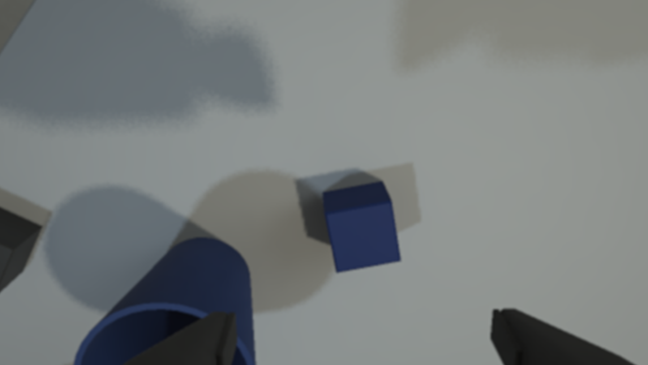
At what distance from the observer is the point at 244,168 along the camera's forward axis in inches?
12.43

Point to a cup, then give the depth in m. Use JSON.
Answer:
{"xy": [187, 287], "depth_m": 0.249}

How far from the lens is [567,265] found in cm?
34.2

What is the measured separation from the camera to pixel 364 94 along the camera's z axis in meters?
0.30

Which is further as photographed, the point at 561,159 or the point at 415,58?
the point at 561,159

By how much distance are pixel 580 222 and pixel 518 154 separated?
62 millimetres

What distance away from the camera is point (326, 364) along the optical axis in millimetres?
358

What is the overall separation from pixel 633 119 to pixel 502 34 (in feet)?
0.31

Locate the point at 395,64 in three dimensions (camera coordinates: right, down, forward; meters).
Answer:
(0.040, -0.066, 0.301)

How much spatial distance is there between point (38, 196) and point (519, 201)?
28.8 centimetres

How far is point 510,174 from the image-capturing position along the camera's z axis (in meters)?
0.32

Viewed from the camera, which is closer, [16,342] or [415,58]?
[415,58]

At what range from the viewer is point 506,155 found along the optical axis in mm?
319

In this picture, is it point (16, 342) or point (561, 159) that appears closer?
point (561, 159)

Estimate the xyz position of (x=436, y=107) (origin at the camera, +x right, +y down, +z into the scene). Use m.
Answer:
(0.064, -0.043, 0.309)

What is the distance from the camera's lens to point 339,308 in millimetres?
346

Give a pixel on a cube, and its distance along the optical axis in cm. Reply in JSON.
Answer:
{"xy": [361, 227], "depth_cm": 29.0}

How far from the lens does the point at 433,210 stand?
1.076 feet

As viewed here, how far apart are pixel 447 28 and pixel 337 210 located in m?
0.12
